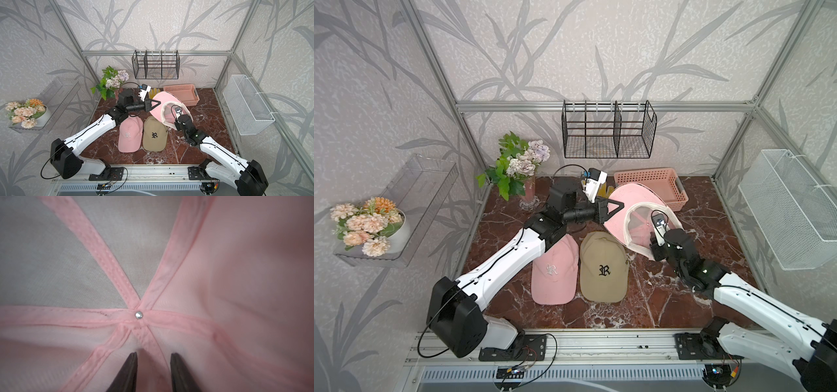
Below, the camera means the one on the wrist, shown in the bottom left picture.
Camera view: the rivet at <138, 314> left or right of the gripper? Should be left.
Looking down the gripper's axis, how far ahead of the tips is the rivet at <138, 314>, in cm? That'd be 2.6 centimeters.
